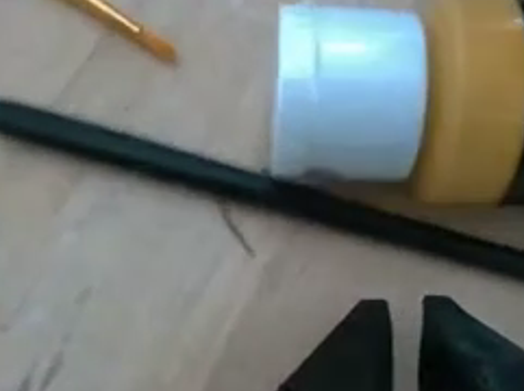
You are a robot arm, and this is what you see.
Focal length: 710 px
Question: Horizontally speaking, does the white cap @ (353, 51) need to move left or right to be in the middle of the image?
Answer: left

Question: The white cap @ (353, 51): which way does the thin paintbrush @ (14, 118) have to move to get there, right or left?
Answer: right

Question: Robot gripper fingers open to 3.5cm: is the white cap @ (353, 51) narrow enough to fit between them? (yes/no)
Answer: yes

